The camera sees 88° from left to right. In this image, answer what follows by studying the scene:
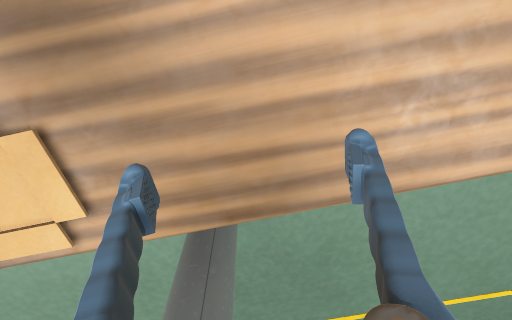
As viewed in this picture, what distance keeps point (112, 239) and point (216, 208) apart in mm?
295

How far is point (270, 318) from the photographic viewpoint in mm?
1842

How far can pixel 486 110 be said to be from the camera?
0.349 m

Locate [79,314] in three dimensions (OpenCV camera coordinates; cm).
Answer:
(-5.5, 4.8, 8.3)

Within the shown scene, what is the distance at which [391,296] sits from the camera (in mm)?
74

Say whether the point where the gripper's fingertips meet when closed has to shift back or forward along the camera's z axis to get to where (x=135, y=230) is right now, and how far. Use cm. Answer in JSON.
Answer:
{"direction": "back", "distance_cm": 4.6}

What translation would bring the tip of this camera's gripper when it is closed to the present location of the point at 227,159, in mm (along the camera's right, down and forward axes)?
(-35, -5, 193)

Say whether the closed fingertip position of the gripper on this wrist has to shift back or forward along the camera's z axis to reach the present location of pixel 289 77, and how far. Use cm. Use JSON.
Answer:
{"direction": "forward", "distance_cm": 14.6}

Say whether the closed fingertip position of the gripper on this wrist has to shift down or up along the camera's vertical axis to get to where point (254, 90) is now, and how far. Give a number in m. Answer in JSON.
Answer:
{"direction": "up", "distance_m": 0.091}

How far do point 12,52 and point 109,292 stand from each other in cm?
35.3

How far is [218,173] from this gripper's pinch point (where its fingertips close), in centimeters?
20.9

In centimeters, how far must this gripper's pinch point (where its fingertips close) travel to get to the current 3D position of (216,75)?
18.3

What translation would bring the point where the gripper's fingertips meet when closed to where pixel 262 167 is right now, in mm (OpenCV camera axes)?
(14, 6, 201)

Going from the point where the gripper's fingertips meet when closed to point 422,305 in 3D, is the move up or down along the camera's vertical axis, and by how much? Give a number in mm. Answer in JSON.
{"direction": "down", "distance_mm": 33}

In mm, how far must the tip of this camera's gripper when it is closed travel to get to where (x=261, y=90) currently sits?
178

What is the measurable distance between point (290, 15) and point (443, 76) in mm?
204

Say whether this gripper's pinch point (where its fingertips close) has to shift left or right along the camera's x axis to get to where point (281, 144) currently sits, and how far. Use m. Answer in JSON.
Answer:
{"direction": "right", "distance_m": 0.040}

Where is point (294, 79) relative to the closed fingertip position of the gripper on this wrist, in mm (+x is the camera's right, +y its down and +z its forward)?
(52, -103, 147)

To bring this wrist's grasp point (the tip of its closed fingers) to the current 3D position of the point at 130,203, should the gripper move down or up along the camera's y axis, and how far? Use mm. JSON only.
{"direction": "down", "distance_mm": 18}

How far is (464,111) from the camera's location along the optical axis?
0.349 metres
